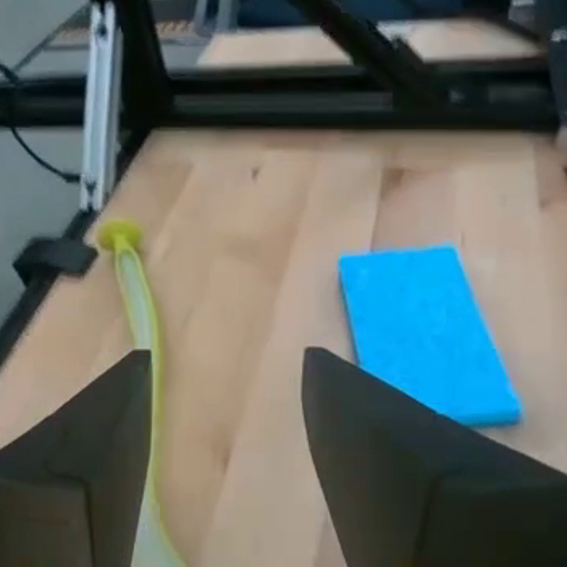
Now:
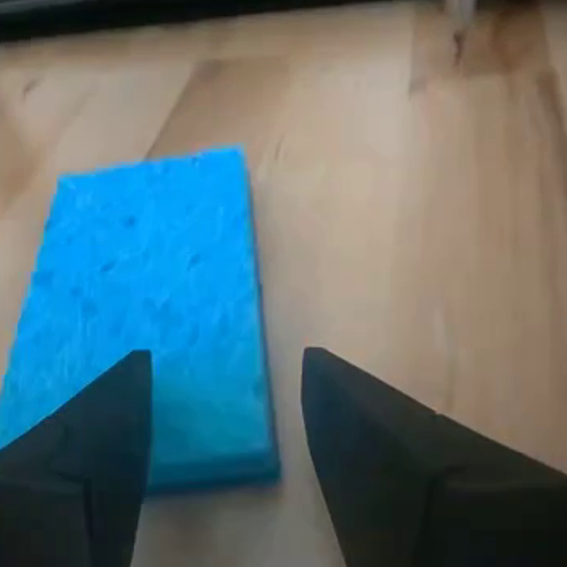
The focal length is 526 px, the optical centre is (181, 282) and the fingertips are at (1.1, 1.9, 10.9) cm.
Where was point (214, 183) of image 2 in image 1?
[445, 271]
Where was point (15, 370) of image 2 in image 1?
[363, 366]
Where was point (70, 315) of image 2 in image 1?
[390, 344]
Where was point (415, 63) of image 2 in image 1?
[540, 186]
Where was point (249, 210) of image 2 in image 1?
[470, 288]
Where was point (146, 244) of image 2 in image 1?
[417, 305]
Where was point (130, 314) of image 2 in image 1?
[425, 342]
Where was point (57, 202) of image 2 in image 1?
[345, 274]
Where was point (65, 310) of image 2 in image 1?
[385, 341]
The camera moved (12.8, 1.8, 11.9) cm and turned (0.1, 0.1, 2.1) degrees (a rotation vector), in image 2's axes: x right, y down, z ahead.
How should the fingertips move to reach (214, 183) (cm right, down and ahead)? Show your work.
In image 1: (445, 271)
Lens distortion: small
Corrected for the turn = (445, 271) rotated by (-0.1, -0.1, -2.1) degrees = (443, 262)
Disparity in x = 443 - 214 = 229 px
Pixels from centre = 443 - 181 = 262 px
Depth = (focal length * move right - pixels from centre * move ahead) / disparity = (526 * 12.8 - 262 * 11.9) / 229 = (6732.8 - 3117.8) / 229 = 3615 / 229 = 15.8 cm
Right of the camera = (x - centre x) * depth / focal length = (214 - 181) * 15.8 / 526 = 1.0 cm
Down from the camera = (y - centre y) * depth / focal length = (183 - 282) * 15.8 / 526 = -3.0 cm
From the fingertips = (right, down, depth) - fingertips = (1.0, -3.0, 15.8) - (1.1, 1.9, 10.9) = (-0.1, -4.9, 4.9) cm
Would closing now pinch that exact spot? no
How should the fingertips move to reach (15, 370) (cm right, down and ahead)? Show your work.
In image 1: (363, 366)
Lens distortion: small
Corrected for the turn = (363, 366) rotated by (-0.1, -0.1, -2.1) degrees = (365, 360)
Disparity in x = 365 - 15 = 350 px
Pixels from centre = 365 - 181 = 184 px
Depth = (focal length * move right - pixels from centre * move ahead) / disparity = (526 * 12.8 - 184 * 11.9) / 350 = (6732.8 - 2189.6) / 350 = 4543.2 / 350 = 13.0 cm
Right of the camera = (x - centre x) * depth / focal length = (15 - 181) * 13.0 / 526 = -4.1 cm
Down from the camera = (y - centre y) * depth / focal length = (370 - 282) * 13.0 / 526 = 2.2 cm
From the fingertips = (right, down, depth) - fingertips = (-4.1, 2.2, 13.0) - (1.1, 1.9, 10.9) = (-5.2, 0.3, 2.1) cm
Would closing now pinch that exact spot? no
